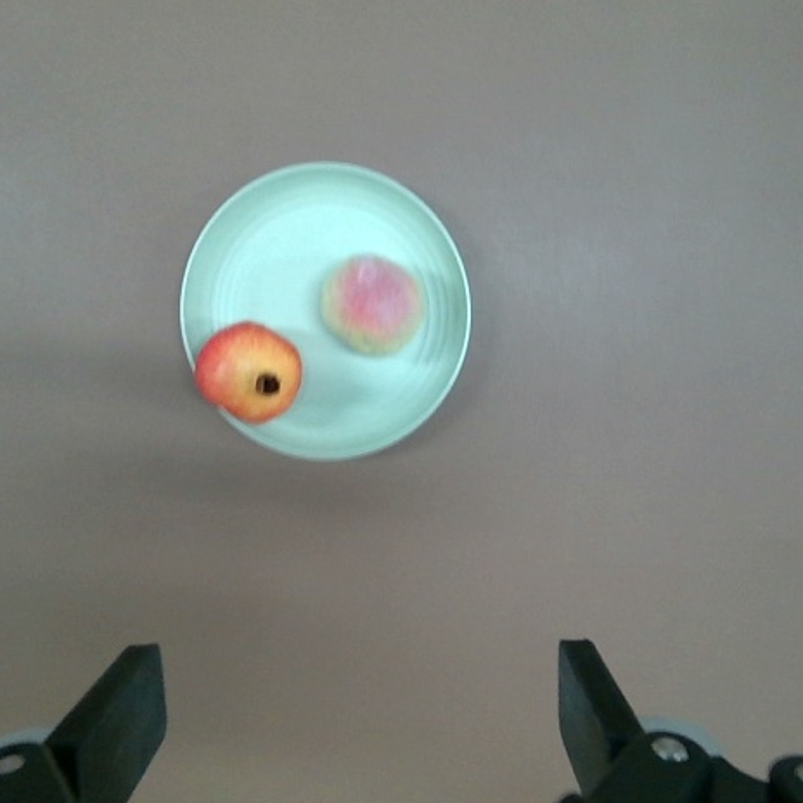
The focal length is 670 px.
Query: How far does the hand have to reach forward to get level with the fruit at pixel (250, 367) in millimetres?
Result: About 316 millimeters.
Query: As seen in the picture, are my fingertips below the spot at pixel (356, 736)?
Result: No.
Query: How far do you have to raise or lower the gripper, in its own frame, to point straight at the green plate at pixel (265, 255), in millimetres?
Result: You'd move 138 millimeters up.
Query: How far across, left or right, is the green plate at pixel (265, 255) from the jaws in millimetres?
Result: Maybe 96 millimeters to the left.
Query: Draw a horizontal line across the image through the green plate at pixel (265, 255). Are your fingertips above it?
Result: No.
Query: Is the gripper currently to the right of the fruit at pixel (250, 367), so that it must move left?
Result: yes
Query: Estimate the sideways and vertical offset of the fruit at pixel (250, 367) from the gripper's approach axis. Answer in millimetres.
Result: The gripper should go 96 millimeters to the left and 53 millimeters up.
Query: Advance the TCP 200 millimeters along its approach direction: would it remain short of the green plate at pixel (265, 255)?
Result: yes
